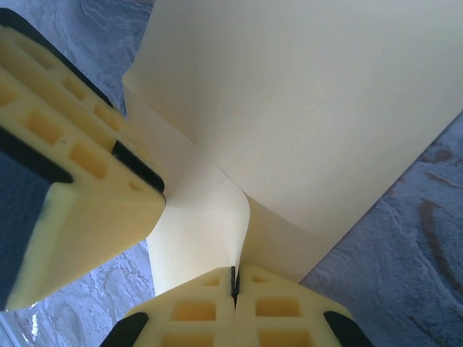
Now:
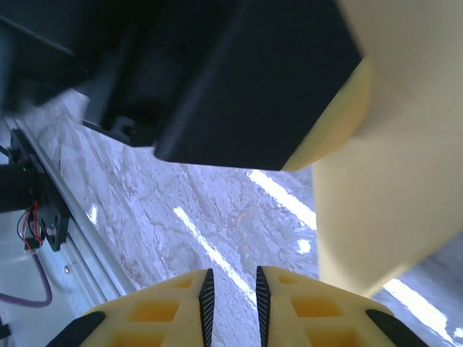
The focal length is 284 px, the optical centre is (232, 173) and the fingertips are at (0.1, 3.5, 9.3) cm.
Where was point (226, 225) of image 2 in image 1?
[96, 287]
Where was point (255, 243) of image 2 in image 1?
[121, 307]
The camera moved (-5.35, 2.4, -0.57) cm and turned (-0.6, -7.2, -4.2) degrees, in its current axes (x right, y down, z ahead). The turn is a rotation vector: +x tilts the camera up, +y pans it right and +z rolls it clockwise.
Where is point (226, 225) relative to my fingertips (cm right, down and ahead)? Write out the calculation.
Match in image 1: (96, 287)
Lens distortion: small
Corrected for the turn = (96, 287) rotated by (0.6, 7.2, 4.2) degrees = (131, 269)
Parallax in x = 131 - 226 = -95 px
Pixels from centre = 131 - 232 = -101 px
Depth = (focal length * move right - pixels from centre * move ahead) / parallax = (284 * (-5.35) - (-101) * (-0.57)) / (-95) = (-1519.4 - 57.57) / (-95) = -1576.97 / (-95) = 16.6 cm
Right of the camera = (x - centre x) * depth / focal length = (226 - 232) * 16.6 / 284 = -0.4 cm
Down from the camera = (y - centre y) * depth / focal length = (225 - 173) * 16.6 / 284 = 3.0 cm
Offset = (right, down, depth) - fingertips = (-0.4, 3.0, 16.6) - (0.1, 3.5, 9.3) = (-0.5, -0.5, 7.3) cm
Between the fingers? no
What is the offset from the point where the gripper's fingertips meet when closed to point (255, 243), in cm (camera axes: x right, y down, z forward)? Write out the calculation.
Match in image 1: (121, 307)
Lens distortion: small
Corrected for the turn = (121, 307) rotated by (0.6, 7.2, 4.2) degrees = (152, 291)
Parallax in x = 152 - 255 = -103 px
Pixels from centre = 152 - 232 = -80 px
Depth = (focal length * move right - pixels from centre * move ahead) / parallax = (284 * (-5.35) - (-80) * (-0.57)) / (-103) = (-1519.4 - 45.6) / (-103) = -1565 / (-103) = 15.2 cm
Right of the camera = (x - centre x) * depth / focal length = (255 - 232) * 15.2 / 284 = 1.2 cm
Down from the camera = (y - centre y) * depth / focal length = (243 - 173) * 15.2 / 284 = 3.7 cm
Offset = (right, down, depth) - fingertips = (1.2, 3.7, 15.2) - (0.1, 3.5, 9.3) = (1.1, 0.2, 5.9) cm
Between the fingers? no
